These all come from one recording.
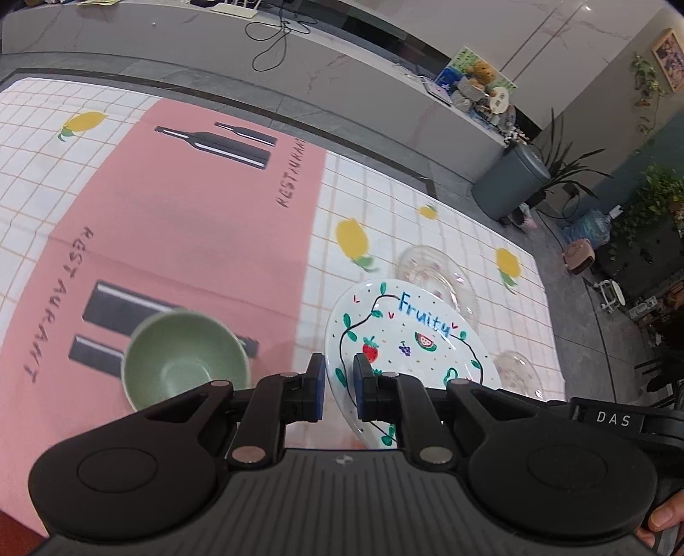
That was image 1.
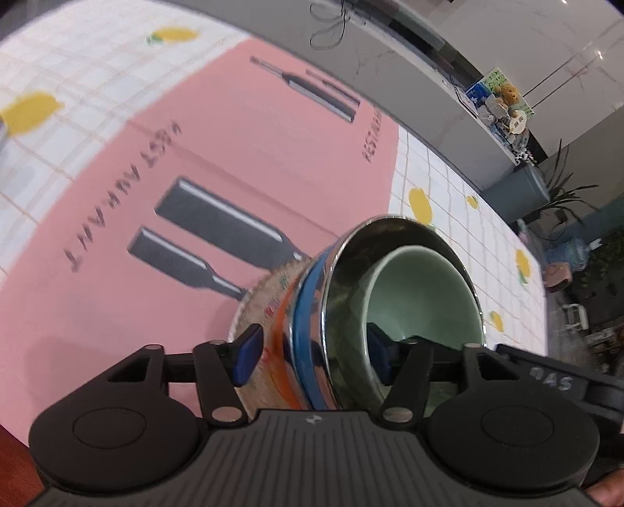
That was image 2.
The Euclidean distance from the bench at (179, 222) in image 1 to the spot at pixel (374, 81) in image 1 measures 128cm.
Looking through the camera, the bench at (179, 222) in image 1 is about 32cm away.
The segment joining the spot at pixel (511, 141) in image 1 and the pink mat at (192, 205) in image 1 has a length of 166cm.
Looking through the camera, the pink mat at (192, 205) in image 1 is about 34cm away.
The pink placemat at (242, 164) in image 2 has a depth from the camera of 27cm.
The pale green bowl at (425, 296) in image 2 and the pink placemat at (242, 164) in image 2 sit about 21cm from each other.
